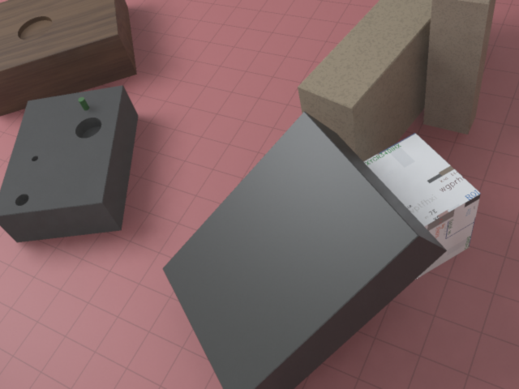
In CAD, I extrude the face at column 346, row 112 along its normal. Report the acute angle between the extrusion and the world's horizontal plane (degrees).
0 degrees
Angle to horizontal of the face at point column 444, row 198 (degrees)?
0 degrees
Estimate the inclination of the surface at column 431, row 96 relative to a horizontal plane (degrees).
90 degrees
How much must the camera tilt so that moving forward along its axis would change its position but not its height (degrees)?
53 degrees
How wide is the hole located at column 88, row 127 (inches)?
1 inch
